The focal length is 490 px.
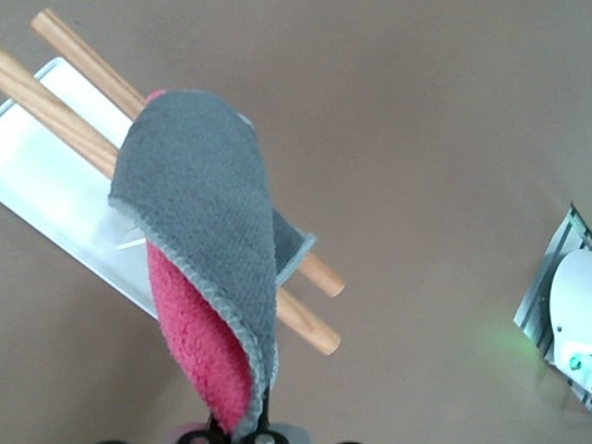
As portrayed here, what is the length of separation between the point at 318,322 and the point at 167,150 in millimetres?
174

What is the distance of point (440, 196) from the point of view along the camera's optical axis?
0.527 metres

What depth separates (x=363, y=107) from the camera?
0.483 metres

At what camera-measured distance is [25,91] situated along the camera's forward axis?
211mm

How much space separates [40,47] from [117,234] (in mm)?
144

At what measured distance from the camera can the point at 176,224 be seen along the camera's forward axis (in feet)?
0.413

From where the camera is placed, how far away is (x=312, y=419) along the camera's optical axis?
1.386ft

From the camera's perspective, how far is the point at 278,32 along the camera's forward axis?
440mm

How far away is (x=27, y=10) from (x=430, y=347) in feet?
1.510

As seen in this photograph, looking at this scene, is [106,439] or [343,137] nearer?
[106,439]

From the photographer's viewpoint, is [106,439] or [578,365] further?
[578,365]

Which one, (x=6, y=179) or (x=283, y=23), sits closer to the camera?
(x=6, y=179)

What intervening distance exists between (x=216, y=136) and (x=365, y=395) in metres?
0.367

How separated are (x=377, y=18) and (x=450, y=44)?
106 millimetres

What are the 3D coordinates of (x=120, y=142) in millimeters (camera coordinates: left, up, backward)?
(130, 58, -353)

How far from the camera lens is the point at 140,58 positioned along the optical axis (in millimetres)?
372

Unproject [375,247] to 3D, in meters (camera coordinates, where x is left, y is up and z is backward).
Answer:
(-0.076, -0.024, -0.475)

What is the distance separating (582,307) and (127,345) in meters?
0.504

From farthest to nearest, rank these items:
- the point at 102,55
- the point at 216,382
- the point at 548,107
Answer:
the point at 548,107, the point at 102,55, the point at 216,382

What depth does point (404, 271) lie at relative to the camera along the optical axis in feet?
1.610

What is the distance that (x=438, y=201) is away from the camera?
1.721 ft

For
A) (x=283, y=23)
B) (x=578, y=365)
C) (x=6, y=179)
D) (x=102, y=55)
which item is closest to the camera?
(x=6, y=179)

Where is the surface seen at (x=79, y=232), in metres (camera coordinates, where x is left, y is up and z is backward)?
(0.151, -0.007, -0.333)
